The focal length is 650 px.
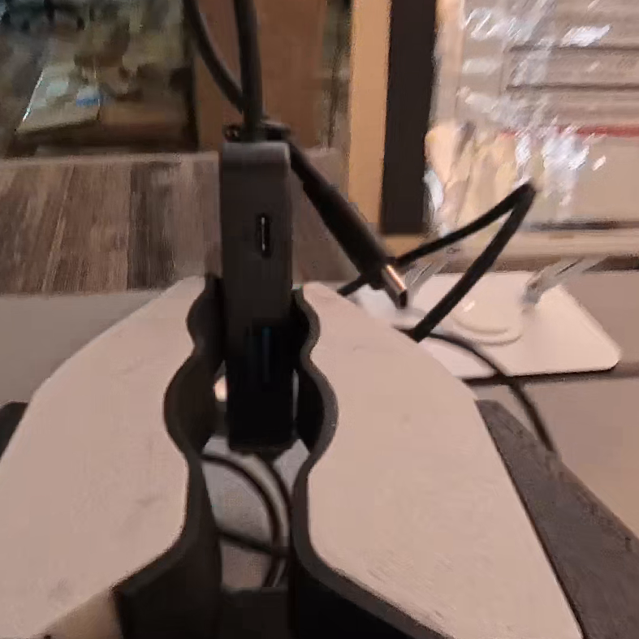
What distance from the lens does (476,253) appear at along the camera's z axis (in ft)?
1.659

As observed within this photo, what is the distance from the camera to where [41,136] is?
2.821 m

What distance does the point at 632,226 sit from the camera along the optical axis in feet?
1.772

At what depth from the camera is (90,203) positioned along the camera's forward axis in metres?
2.458

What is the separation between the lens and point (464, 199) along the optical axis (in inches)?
20.00

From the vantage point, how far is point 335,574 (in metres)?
0.070
